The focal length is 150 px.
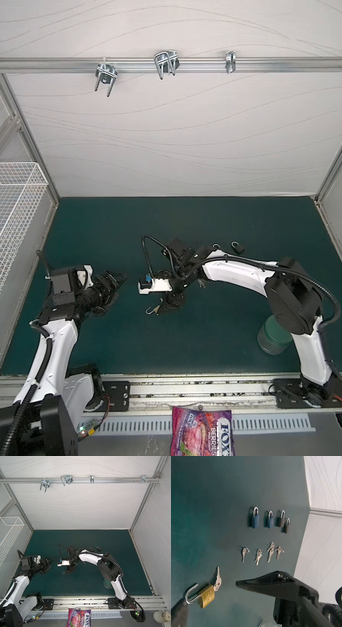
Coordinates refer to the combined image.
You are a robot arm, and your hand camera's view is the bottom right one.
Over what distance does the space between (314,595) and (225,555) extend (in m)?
0.149

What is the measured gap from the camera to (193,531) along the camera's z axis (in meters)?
0.188

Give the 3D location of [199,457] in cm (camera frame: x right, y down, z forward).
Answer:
(-7.2, -10.0, 16.9)

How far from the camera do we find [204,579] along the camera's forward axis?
0.231 m

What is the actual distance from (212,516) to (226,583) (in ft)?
0.432

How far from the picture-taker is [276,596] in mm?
197

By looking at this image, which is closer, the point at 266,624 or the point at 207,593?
the point at 207,593

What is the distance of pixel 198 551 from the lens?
0.205 m

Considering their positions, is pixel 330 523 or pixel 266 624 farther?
pixel 330 523

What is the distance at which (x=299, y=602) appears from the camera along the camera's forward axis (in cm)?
10.1

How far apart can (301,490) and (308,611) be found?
2.067 ft

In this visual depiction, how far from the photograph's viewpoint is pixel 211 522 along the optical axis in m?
0.213

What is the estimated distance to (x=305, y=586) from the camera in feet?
0.696

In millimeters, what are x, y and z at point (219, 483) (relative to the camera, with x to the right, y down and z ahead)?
(-57, -83, 208)

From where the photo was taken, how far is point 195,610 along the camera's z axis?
0.227 metres

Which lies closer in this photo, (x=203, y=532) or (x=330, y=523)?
(x=203, y=532)

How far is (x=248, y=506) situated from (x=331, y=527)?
0.775m

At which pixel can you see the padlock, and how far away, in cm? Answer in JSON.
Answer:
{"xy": [206, 596], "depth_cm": 22.7}
